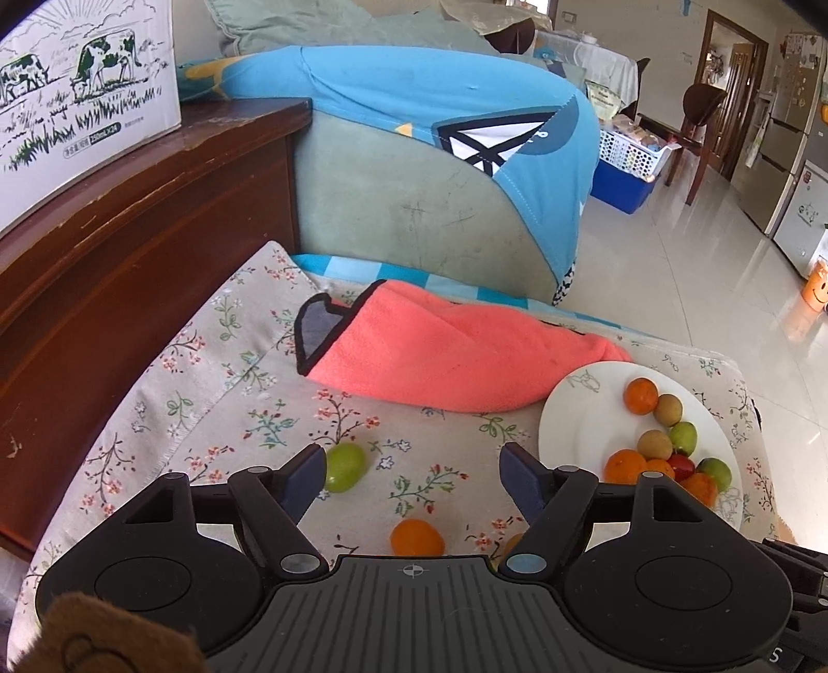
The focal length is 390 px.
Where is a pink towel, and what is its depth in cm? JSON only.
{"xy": [403, 344], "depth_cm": 30.6}
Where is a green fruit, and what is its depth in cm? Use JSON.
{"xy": [346, 458], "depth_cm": 23.7}
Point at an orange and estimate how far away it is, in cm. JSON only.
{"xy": [412, 536], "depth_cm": 20.2}
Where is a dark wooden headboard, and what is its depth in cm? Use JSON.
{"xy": [102, 276], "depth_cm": 19.6}
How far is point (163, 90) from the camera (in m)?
0.22
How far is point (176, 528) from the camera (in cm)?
6.5
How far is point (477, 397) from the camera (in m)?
0.29
